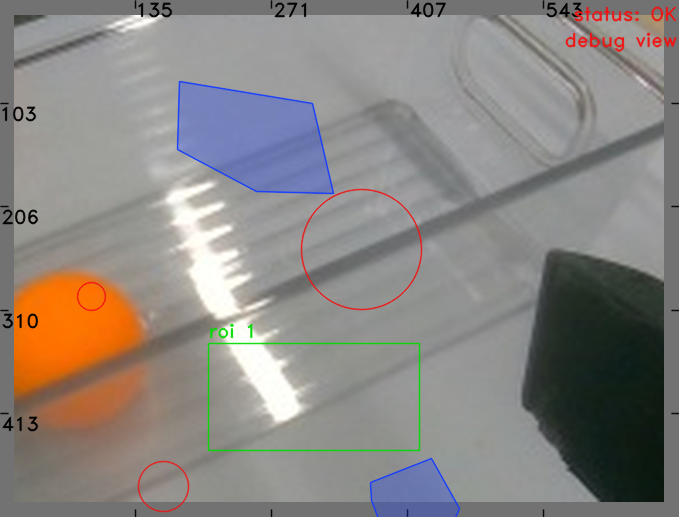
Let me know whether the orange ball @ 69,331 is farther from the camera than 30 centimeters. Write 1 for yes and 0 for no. 0
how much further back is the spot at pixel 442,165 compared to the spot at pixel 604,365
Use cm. 17.5 centimeters.
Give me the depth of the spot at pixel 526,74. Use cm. 23.3 centimeters.
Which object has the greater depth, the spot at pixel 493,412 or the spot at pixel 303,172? The spot at pixel 303,172.
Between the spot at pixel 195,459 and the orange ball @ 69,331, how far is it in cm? 5.2 centimeters.
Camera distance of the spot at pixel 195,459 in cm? 19.9 centimeters.
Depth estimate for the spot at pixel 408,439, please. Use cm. 21.1 centimeters.
